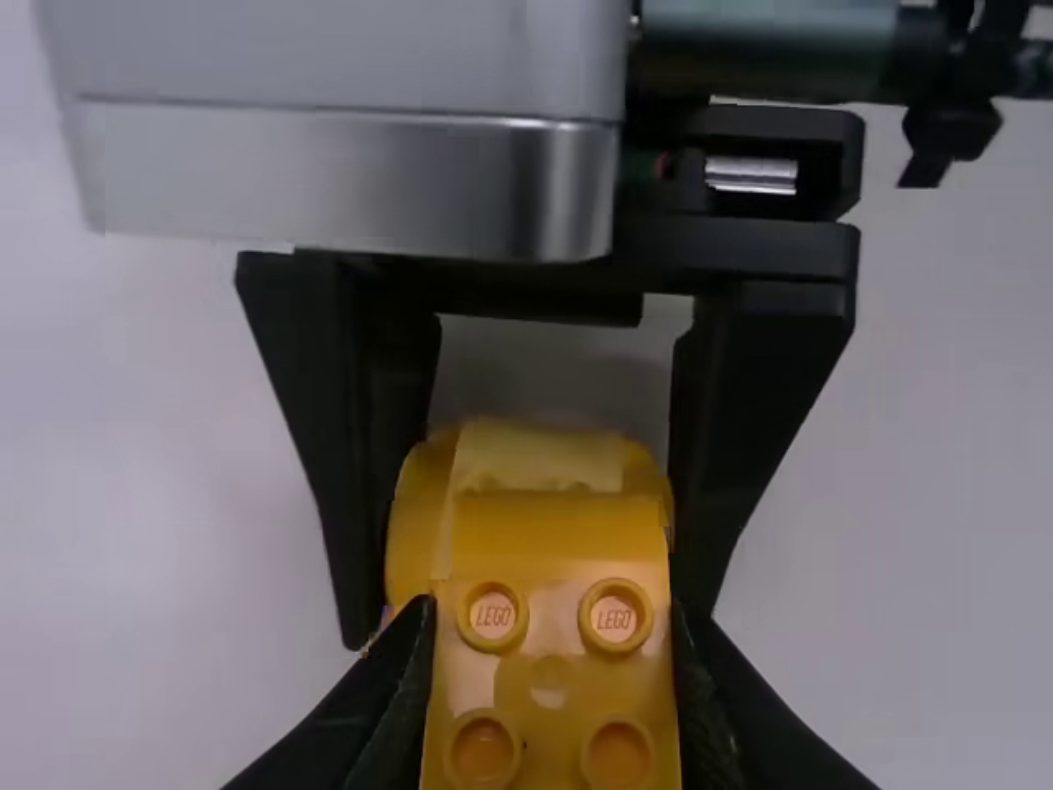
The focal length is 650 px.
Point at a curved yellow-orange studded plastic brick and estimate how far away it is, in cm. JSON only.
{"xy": [532, 527], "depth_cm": 9.5}
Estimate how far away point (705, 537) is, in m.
0.113
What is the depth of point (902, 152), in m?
0.226
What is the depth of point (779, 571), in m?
0.155
